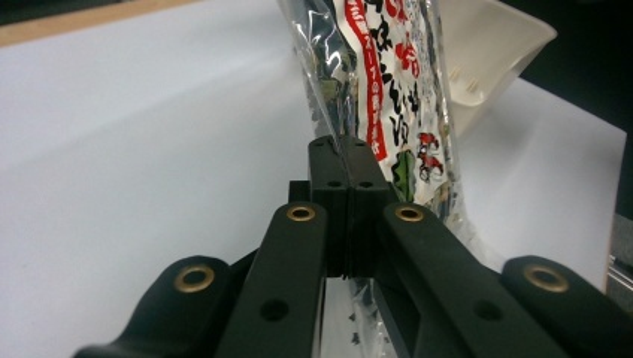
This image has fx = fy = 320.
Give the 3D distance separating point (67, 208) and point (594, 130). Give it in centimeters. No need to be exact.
My estimate is 53 centimeters.
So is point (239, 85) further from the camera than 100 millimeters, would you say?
yes
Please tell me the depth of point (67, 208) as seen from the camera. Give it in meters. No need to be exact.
0.20 meters or so.
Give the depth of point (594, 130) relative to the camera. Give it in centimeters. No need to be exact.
I'd say 39 centimeters.
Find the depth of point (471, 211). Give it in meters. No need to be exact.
Its depth is about 0.26 meters.
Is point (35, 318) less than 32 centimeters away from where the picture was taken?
yes
